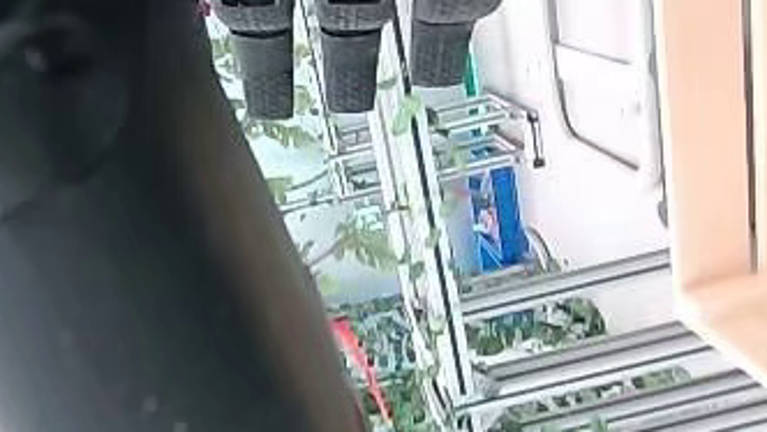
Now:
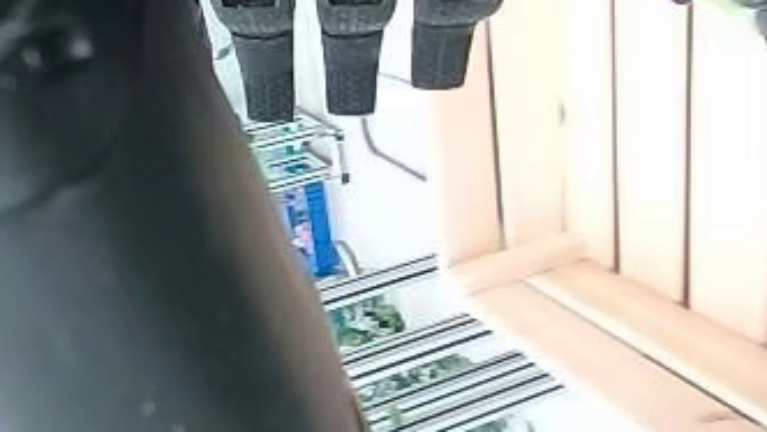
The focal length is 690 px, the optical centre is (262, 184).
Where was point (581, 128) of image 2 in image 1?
out of view
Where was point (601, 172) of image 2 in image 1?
out of view
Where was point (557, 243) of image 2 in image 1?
out of view
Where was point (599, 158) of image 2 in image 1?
out of view
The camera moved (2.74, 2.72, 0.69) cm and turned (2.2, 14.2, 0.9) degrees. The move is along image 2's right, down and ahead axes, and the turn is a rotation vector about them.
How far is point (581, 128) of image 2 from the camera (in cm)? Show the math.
Match in image 1: out of view, so can't triangulate
Depth by eye ≈ 52.0 cm
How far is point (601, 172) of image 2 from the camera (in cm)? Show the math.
Match in image 1: out of view, so can't triangulate
Depth by eye ≈ 51.1 cm
